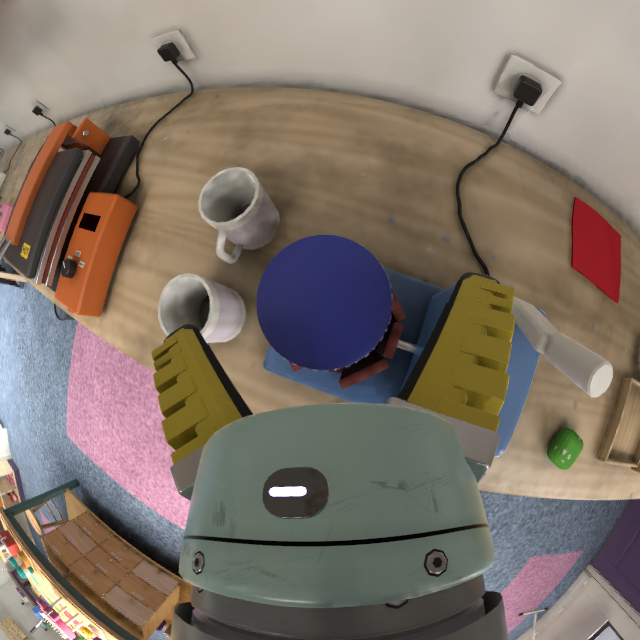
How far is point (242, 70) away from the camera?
0.378 m

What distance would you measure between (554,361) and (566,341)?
0.014 meters

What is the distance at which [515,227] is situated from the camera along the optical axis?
333mm

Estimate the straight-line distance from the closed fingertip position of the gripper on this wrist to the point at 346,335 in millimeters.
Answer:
9

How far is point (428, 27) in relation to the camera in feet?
0.661

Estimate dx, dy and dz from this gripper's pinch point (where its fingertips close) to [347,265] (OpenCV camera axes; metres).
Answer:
(0.009, -0.027, 0.001)

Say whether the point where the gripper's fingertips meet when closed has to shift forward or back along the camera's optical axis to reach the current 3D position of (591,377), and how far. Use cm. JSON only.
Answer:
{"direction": "back", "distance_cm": 3.4}

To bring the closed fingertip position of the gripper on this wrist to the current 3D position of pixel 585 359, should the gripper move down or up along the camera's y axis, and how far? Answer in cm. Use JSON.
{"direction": "down", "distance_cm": 1.7}

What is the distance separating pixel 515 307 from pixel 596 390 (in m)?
0.101

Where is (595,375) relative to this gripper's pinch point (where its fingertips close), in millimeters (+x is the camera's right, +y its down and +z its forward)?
(128, 24, -35)

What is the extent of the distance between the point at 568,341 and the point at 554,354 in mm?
12

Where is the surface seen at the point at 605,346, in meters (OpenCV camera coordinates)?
(0.500, 0.046, 0.297)

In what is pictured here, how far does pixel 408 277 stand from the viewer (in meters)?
0.323

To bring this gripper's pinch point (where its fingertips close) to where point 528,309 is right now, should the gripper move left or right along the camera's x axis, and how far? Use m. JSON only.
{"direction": "right", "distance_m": 0.151}

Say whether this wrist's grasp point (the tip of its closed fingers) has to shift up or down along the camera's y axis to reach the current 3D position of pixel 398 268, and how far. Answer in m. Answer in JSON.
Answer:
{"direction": "up", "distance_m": 0.071}

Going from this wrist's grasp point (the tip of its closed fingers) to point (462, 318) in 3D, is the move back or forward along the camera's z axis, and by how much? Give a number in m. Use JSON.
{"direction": "back", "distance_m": 0.039}

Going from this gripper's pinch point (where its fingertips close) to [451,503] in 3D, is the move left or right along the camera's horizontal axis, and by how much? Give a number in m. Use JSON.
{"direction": "right", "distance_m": 0.017}

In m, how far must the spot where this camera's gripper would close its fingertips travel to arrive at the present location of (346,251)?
0.034

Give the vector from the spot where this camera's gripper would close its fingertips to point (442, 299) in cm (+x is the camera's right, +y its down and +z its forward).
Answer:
(11.8, -2.3, 13.7)

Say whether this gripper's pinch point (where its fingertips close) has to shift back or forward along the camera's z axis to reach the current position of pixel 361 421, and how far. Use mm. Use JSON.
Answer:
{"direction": "back", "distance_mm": 76}
